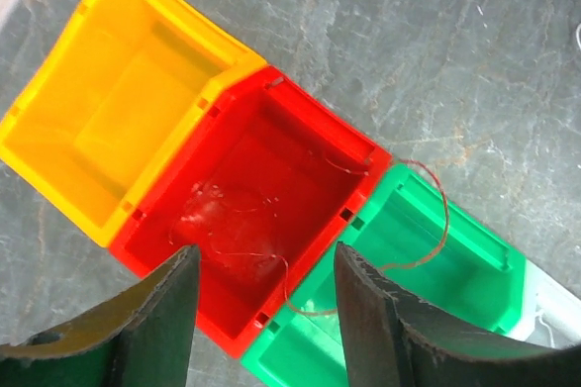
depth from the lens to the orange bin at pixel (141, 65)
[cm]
37.1 centimetres
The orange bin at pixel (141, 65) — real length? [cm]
18.0 centimetres
